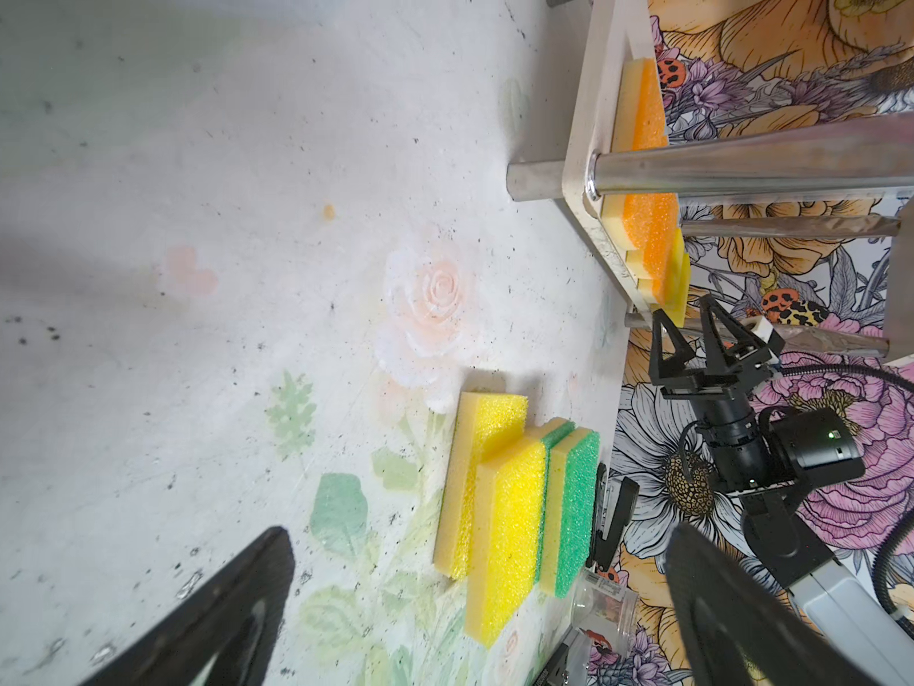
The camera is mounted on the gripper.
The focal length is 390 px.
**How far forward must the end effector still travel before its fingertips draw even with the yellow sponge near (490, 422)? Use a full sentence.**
In the pointing direction, the distance still to close between the jaws and the yellow sponge near (490, 422) is 14.9 centimeters.

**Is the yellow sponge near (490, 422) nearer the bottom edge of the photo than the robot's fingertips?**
No.

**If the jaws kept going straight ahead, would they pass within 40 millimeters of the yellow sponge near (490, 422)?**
No

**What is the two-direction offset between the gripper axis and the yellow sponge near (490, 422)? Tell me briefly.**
Move 0.4 centimeters right and 8.4 centimeters down.

